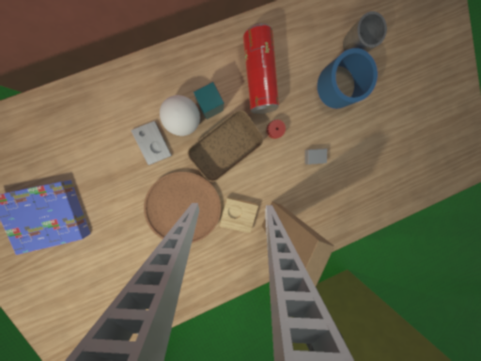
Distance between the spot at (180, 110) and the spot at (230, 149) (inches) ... 4.7
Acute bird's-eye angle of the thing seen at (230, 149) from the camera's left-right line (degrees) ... 38
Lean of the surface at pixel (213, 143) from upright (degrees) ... 90
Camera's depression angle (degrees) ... 79
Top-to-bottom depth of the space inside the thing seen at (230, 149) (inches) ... 1.3
